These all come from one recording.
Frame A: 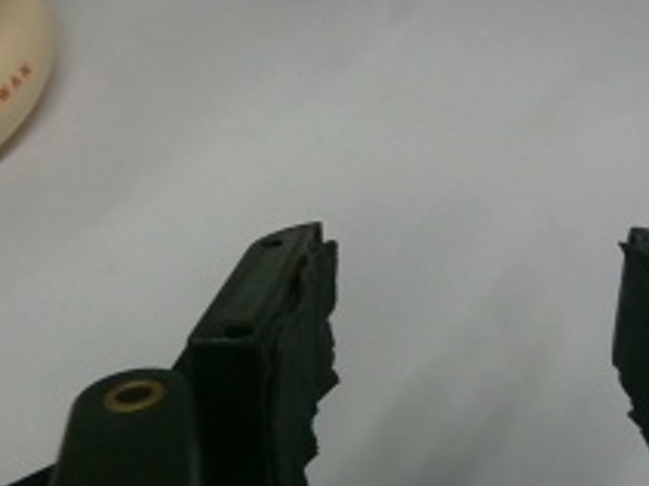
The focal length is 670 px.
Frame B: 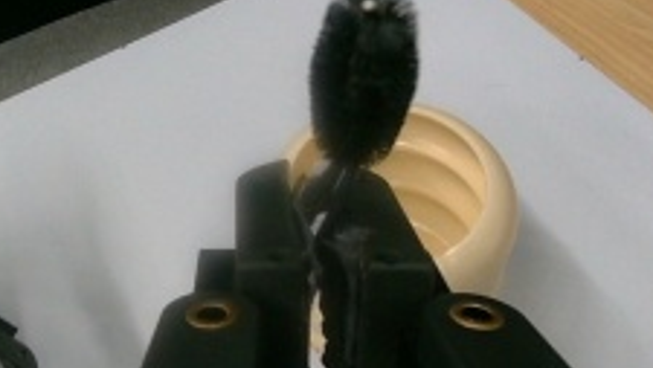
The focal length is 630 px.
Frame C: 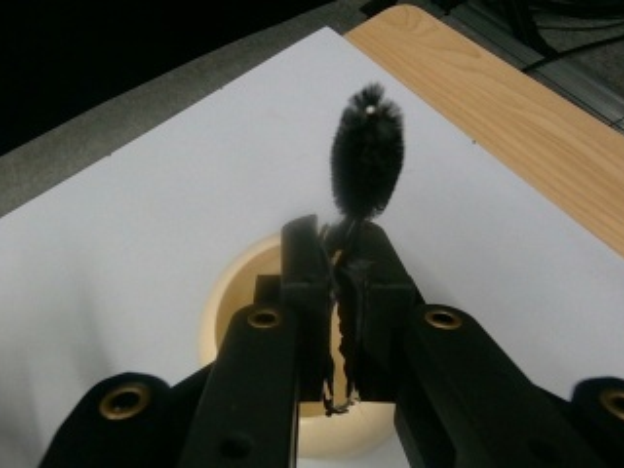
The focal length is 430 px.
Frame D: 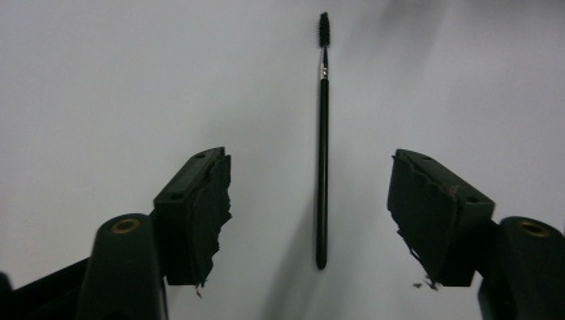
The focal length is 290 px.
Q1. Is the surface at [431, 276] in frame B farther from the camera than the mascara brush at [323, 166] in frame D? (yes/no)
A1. No.

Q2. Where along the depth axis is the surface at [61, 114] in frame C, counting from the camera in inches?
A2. ~41.0 inches.

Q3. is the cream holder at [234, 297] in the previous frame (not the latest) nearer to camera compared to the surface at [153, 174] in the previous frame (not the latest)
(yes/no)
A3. Yes.

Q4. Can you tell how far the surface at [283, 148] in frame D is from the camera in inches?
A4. ~7.0 inches.

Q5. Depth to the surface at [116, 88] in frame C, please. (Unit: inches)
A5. ~42.7 inches.

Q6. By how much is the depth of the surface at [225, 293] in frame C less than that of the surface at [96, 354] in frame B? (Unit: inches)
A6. 5.2 inches.

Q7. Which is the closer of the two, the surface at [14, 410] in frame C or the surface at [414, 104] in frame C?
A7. The surface at [14, 410] in frame C.

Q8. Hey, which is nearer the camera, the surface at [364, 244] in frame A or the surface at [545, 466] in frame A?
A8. The surface at [545, 466] in frame A.

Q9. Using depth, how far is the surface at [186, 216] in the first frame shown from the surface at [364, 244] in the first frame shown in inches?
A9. ~2.0 inches.

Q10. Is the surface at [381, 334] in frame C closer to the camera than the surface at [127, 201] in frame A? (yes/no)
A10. Yes.

